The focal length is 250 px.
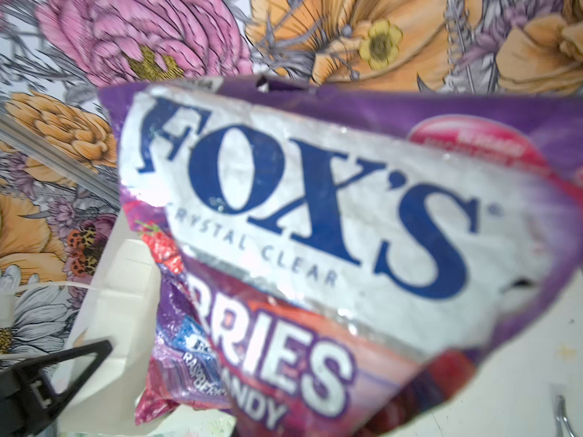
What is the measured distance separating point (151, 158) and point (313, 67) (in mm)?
415

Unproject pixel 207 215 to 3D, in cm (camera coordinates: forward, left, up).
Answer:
(5.8, 2.0, 0.1)

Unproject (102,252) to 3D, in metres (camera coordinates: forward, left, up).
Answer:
(0.804, 0.634, -0.107)

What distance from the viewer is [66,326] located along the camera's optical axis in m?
0.694

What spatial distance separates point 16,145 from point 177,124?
2.902ft

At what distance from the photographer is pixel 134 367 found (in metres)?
0.316

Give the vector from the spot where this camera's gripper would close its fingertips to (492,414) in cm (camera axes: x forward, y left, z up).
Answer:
(25.0, -29.1, -20.8)

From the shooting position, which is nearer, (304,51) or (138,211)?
(138,211)

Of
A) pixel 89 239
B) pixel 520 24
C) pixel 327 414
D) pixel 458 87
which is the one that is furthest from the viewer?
pixel 89 239

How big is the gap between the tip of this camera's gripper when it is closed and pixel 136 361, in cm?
33.5

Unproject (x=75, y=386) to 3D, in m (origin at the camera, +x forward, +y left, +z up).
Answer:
(0.259, 0.241, -0.174)

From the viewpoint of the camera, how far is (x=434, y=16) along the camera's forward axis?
0.338 meters

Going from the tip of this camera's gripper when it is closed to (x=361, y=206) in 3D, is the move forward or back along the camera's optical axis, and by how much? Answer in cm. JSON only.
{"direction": "back", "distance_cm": 3.8}

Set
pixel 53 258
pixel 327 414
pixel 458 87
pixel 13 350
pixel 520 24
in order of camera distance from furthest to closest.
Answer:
pixel 53 258 → pixel 13 350 → pixel 458 87 → pixel 520 24 → pixel 327 414

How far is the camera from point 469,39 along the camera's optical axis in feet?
1.170

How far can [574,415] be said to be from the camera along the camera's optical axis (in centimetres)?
31.9

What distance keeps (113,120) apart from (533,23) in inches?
19.42

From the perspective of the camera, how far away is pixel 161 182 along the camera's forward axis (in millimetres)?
62

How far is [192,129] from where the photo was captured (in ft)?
0.209

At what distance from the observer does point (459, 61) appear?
0.381 m

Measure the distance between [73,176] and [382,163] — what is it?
964 mm

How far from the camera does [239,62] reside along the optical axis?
41.7cm

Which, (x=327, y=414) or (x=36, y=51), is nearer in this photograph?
(x=327, y=414)

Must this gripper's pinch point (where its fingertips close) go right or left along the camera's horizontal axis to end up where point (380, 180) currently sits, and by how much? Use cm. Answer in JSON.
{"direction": "right", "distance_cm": 2.2}

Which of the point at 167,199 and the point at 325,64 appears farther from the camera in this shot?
the point at 325,64

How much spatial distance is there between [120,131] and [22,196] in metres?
0.861

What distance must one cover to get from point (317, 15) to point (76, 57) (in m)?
0.429
